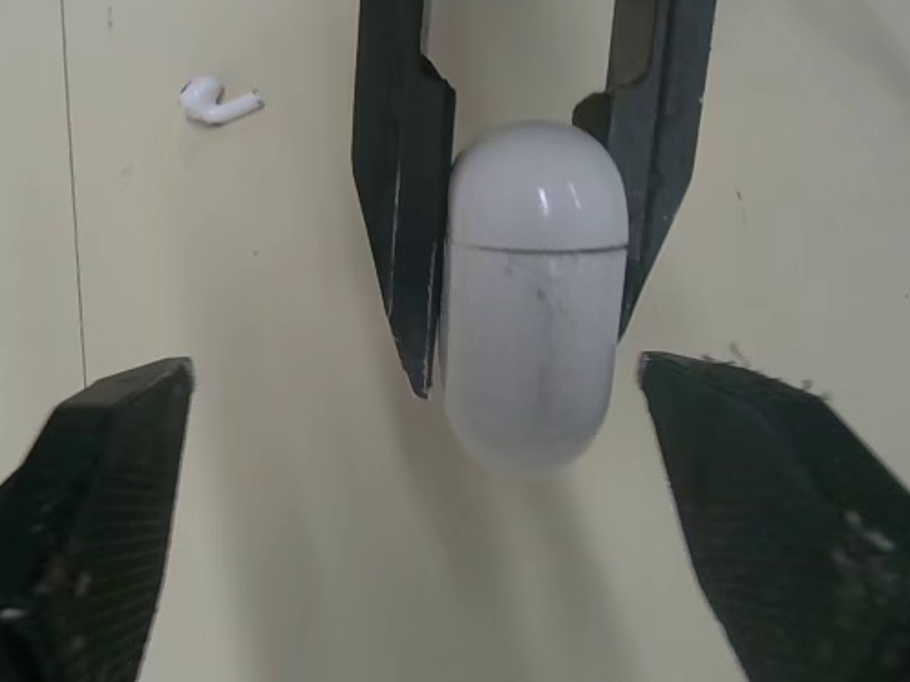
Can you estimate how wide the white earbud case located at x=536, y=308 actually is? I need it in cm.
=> about 2.3 cm
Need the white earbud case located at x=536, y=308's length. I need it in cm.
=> about 4.9 cm
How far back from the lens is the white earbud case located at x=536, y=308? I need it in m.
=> about 0.089 m
